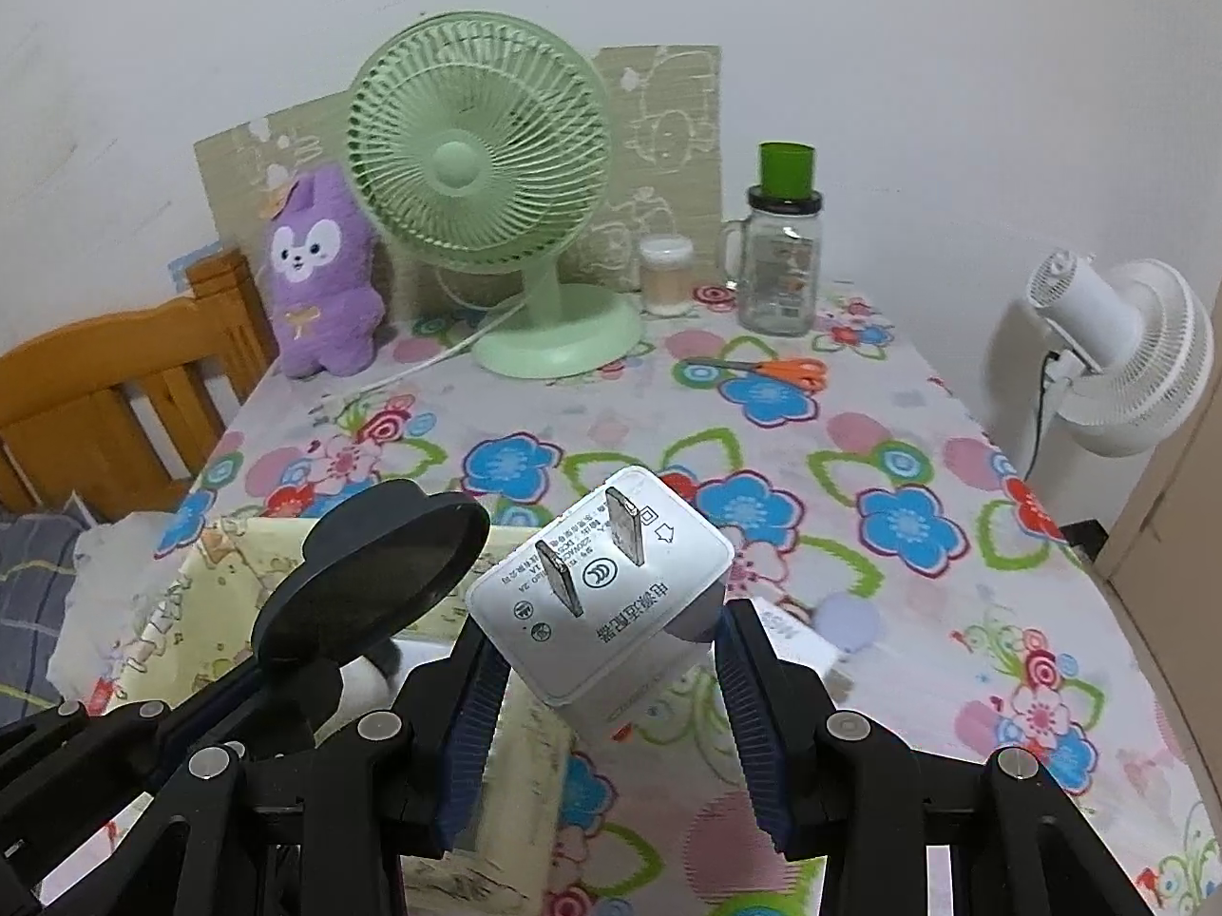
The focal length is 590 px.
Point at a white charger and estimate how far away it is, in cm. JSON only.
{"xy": [604, 606], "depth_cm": 8.7}
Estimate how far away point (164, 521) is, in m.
0.513
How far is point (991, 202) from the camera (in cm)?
59.2
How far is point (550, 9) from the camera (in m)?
0.447
